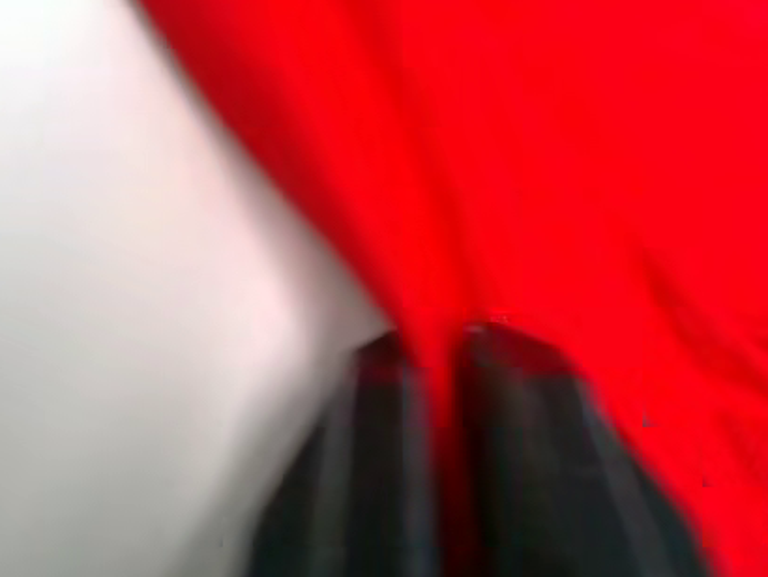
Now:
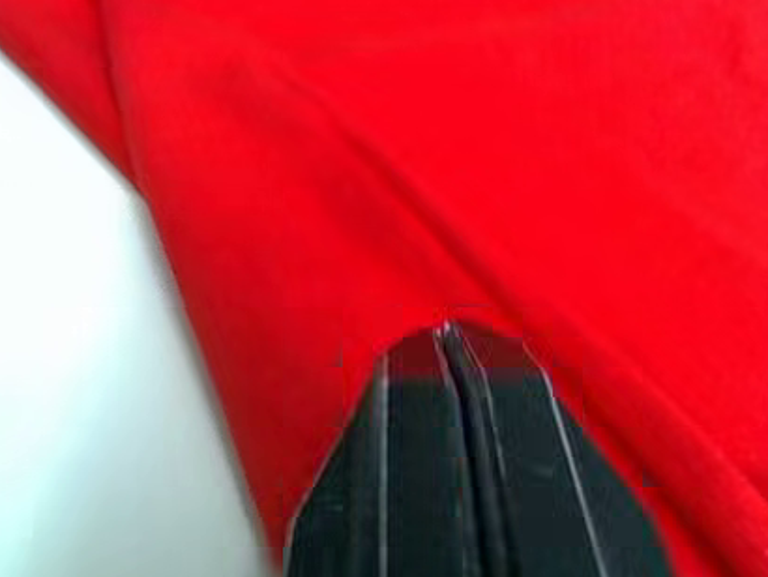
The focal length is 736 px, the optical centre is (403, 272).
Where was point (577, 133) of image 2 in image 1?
out of view
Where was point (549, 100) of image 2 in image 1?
out of view
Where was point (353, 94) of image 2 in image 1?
out of view
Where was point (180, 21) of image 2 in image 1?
out of view
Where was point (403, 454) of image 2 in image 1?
on the gripper
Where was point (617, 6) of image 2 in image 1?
out of view
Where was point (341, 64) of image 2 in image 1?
out of view
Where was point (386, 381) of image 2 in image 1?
on the gripper
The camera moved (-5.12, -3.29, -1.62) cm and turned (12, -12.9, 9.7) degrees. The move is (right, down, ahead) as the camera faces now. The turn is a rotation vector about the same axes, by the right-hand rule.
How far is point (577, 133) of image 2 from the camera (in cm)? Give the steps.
Same point in image 1: out of view, so can't triangulate
Depth by eye ≈ 16.8 cm
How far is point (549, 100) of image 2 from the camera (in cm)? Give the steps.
Same point in image 1: out of view, so can't triangulate
Depth by eye ≈ 17.7 cm
